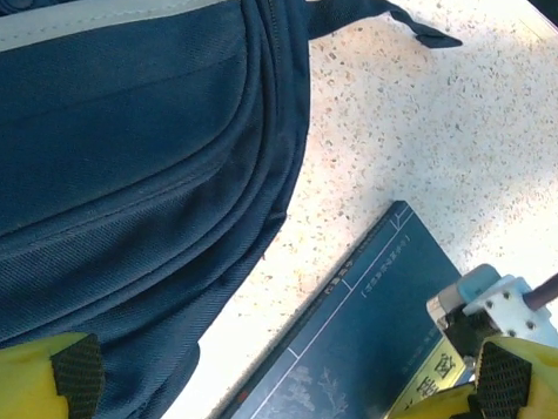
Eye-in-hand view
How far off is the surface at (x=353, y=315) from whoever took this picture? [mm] About 273 millimeters
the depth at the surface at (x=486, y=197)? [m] About 0.34 meters
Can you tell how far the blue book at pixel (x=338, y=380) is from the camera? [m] About 0.27 meters
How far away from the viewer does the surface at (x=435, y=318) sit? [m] About 0.22 meters
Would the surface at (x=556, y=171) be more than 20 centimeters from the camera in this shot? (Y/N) Y
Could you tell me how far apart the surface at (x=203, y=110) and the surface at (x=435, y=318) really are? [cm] About 14 centimeters
